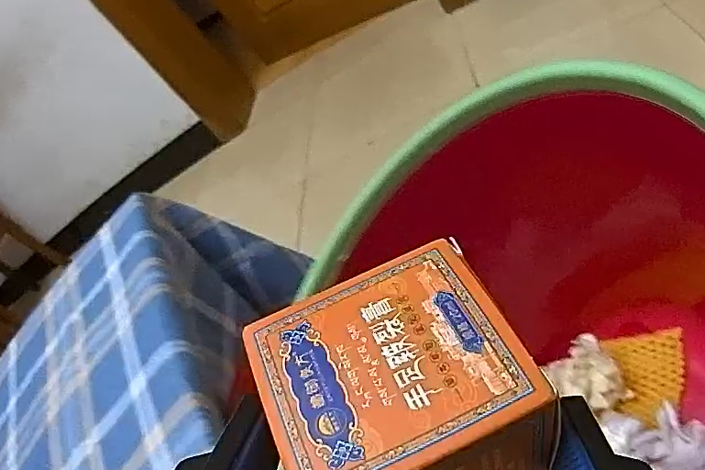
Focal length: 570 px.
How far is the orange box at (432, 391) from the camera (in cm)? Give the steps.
Real size: about 4.7 cm
Edge pixels: (282, 460), (525, 349)
Size in pixels = sqrt((525 - 282)^2 + (460 - 349)^2) = 267 px
Depth = focal length * real size / size in pixels = 570 * 4.7 / 267 = 10.0 cm
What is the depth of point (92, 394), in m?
0.298
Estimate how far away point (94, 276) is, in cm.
40.2
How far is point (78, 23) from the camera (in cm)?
147.5
